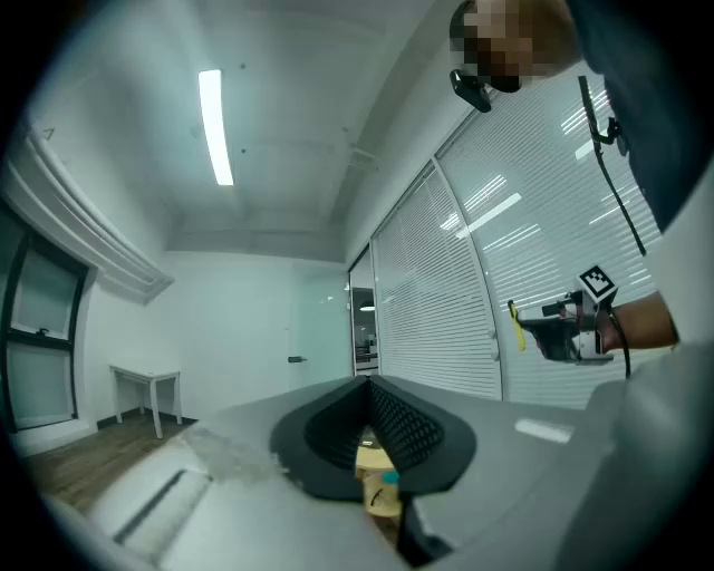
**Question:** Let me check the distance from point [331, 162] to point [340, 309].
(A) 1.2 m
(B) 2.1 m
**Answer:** B

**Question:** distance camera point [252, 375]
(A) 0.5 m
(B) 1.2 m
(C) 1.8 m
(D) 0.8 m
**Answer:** C

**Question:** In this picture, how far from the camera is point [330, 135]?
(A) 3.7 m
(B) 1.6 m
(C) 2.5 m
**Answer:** B

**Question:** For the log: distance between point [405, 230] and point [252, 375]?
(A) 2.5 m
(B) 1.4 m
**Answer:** A

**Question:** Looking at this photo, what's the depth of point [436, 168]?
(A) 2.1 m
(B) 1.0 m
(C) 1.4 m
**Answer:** B

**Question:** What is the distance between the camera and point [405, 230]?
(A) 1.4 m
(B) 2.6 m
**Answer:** A

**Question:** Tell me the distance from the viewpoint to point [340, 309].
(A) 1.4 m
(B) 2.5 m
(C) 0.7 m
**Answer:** B

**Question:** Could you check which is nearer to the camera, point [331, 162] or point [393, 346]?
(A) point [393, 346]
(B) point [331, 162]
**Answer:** A

